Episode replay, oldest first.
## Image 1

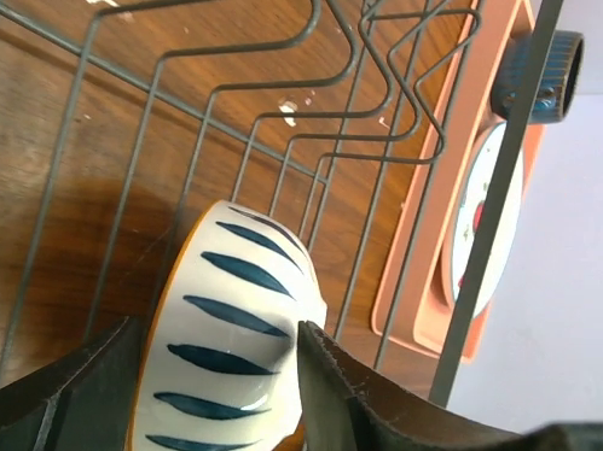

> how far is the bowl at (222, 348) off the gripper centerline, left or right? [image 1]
0.2 cm to the right
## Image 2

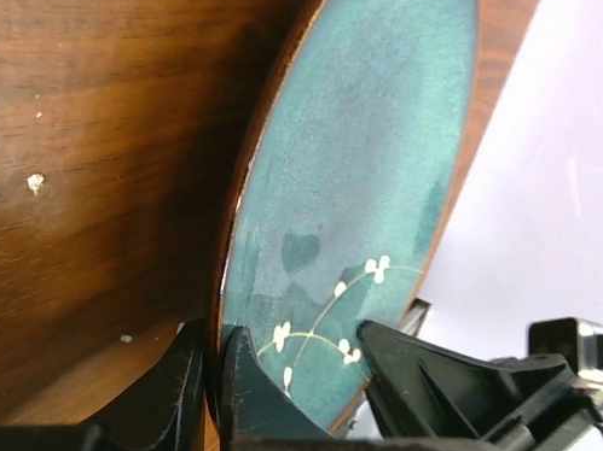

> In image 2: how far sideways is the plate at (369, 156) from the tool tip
6.5 cm to the right
